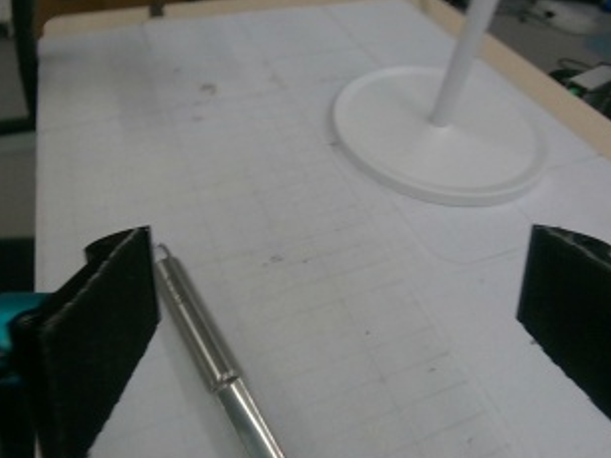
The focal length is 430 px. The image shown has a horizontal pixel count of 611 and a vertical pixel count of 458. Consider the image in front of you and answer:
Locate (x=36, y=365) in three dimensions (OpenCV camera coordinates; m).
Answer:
(-0.039, 0.020, 0.061)

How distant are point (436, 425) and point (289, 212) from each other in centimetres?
18.2

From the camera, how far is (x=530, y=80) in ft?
1.778

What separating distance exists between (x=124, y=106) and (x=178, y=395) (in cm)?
30.8

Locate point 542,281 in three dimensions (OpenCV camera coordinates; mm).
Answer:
(47, 10, 87)

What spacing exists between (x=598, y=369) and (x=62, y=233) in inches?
13.16

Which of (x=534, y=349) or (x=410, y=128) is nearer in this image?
(x=534, y=349)

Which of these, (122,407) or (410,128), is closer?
(122,407)

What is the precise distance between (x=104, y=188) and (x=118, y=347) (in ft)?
1.006

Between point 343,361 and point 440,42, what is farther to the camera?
point 440,42

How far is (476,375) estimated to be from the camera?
264mm

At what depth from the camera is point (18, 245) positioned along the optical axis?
0.473 meters

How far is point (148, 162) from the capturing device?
37.5 cm

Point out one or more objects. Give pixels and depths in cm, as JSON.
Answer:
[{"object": "spoon handle", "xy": [213, 355], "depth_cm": 25.2}]

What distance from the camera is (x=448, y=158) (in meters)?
0.387

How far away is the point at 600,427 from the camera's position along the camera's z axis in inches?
9.79

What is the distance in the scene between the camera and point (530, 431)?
0.801 feet

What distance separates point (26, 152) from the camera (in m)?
1.309
